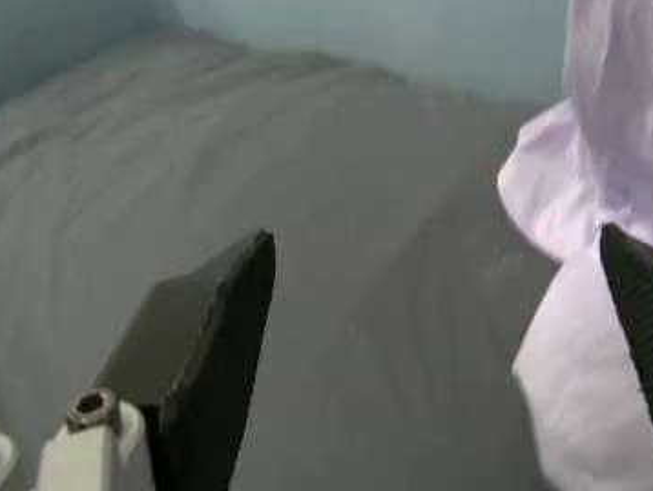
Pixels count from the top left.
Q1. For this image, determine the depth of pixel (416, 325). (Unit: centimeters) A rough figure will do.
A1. About 44 cm.

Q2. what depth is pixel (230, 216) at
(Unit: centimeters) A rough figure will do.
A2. About 64 cm.

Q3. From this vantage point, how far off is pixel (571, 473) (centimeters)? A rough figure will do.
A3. About 30 cm.

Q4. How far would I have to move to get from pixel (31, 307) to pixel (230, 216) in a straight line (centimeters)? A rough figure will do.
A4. About 21 cm.

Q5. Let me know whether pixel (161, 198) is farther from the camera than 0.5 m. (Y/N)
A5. Y.

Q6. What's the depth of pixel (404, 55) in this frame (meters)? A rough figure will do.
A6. About 0.92 m.

